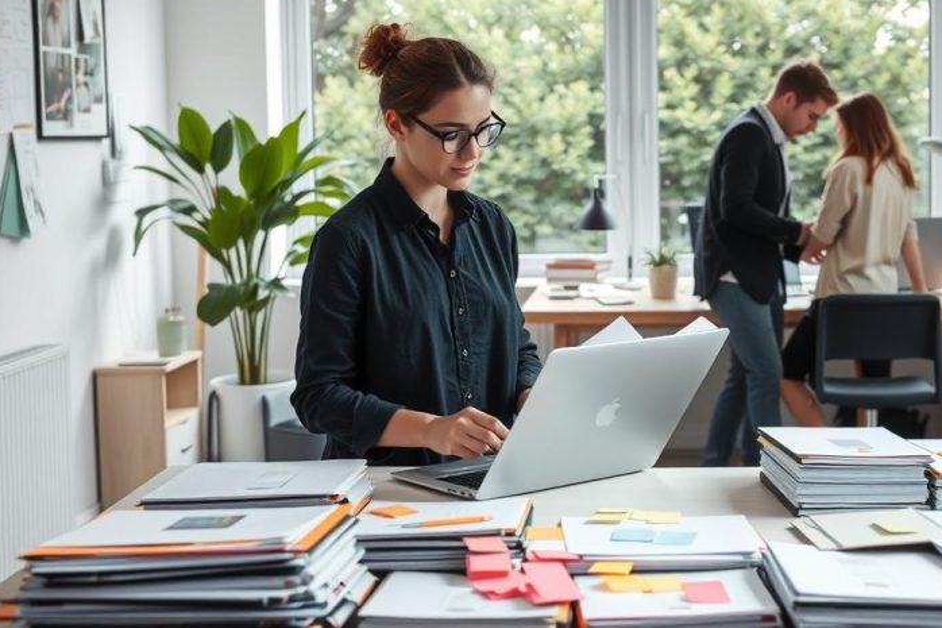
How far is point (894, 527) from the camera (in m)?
1.781
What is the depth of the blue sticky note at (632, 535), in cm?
180.3
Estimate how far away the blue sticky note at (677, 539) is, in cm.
178.2
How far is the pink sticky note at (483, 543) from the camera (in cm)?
170.8
